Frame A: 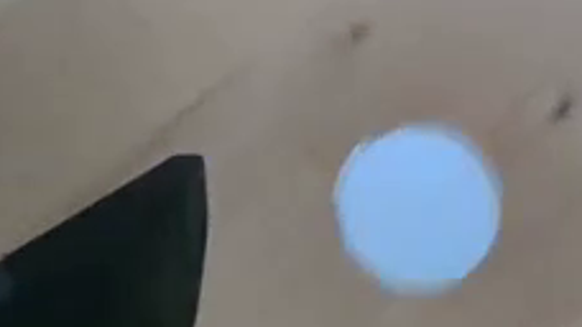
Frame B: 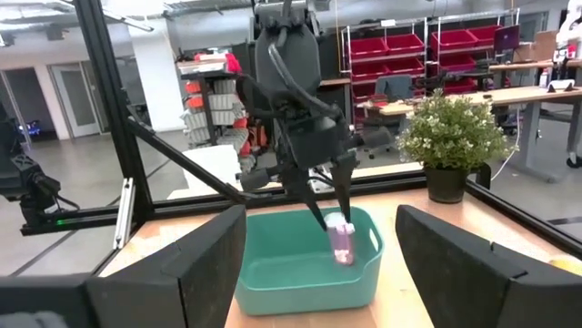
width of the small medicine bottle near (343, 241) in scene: 3.2 centimeters.
